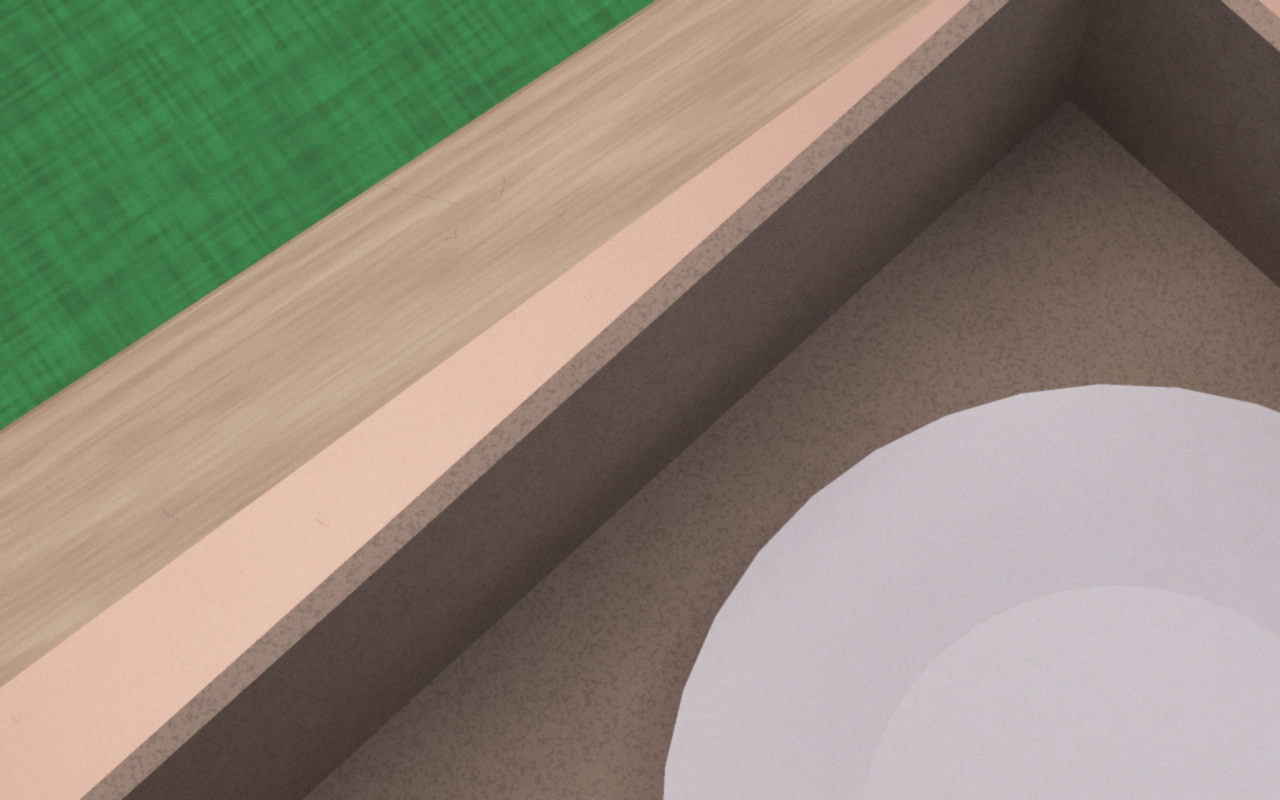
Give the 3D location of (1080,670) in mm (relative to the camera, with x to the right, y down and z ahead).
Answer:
(121, 74, 888)

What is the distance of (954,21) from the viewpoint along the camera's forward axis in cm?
83.1

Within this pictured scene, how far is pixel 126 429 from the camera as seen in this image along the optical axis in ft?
3.043

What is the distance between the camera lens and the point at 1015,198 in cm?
94.1

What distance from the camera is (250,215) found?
1.657m

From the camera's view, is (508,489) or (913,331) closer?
(508,489)

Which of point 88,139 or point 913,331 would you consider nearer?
point 913,331

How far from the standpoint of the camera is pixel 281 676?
790mm

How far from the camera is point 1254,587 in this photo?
2.928ft

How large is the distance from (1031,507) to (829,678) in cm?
7.4

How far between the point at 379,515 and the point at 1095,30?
242mm

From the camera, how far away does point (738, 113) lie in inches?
37.66

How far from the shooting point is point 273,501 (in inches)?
36.14

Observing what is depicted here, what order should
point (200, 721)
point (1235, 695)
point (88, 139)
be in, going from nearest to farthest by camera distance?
point (200, 721) < point (1235, 695) < point (88, 139)

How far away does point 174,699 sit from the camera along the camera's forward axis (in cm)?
89.9

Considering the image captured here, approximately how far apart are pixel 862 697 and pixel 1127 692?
7.3 cm

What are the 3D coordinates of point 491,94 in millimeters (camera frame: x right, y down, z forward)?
(-77, -158, 1677)

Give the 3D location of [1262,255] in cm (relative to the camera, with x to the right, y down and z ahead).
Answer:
(17.7, -4.1, 92.2)

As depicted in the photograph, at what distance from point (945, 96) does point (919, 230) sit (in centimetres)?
8.6

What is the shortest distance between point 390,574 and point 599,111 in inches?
8.36

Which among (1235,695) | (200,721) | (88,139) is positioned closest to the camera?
(200,721)

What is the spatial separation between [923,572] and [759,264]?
10.9cm
